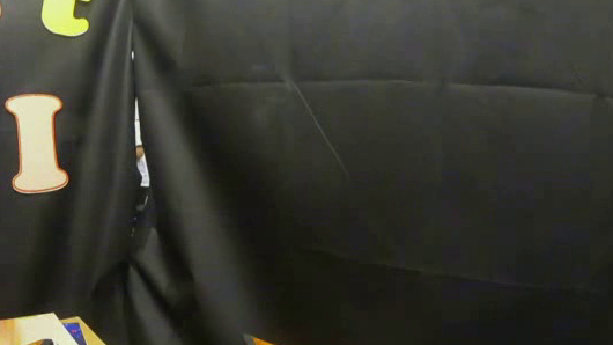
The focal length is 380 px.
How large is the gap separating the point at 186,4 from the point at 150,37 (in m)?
0.188

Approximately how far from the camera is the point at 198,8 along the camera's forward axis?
0.921 m

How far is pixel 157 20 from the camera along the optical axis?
101.1 centimetres

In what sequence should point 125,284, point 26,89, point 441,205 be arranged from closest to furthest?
point 441,205
point 26,89
point 125,284

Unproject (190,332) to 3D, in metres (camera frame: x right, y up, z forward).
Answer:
(-0.317, -0.558, 0.990)

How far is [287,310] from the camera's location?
2.701ft

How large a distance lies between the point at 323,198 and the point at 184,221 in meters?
0.423

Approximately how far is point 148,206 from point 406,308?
86.1cm

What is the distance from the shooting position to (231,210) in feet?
2.971

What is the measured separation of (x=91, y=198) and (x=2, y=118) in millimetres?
403

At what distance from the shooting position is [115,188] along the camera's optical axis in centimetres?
104.2

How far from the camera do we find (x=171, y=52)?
3.200 feet

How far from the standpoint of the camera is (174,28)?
96.8 cm

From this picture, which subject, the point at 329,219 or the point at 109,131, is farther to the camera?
the point at 109,131

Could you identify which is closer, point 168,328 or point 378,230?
point 378,230

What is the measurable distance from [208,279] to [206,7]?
0.839 meters

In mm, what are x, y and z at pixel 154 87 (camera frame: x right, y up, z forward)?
(-447, 303, 1031)

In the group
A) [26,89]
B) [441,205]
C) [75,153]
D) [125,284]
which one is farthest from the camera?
[125,284]

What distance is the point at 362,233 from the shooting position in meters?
0.737

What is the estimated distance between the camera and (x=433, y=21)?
2.141 ft

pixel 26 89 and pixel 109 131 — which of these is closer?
pixel 26 89

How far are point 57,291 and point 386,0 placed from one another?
1239mm

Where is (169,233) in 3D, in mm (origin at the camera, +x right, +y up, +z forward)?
(-398, -206, 1017)
